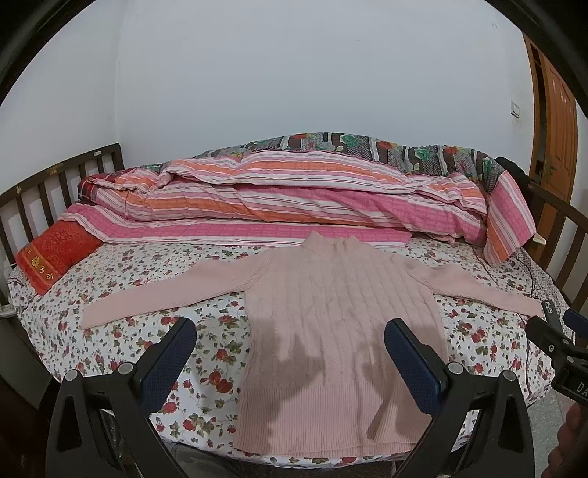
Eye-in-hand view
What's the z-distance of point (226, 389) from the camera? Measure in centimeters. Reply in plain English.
Point (226, 389) is at a depth of 26.9 cm.

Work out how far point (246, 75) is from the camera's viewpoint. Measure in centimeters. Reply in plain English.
The range from the camera to point (246, 75) is 69.1 cm.

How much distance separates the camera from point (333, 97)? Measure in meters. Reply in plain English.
Relative to the camera, point (333, 97) sits at a depth of 0.696 m.

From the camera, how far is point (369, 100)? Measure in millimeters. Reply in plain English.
The camera is separated from point (369, 100) by 675 mm.

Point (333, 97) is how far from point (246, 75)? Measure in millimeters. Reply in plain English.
The direct distance between point (246, 75) and point (333, 97) works out to 369 mm.

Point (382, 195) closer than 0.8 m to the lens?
Yes.

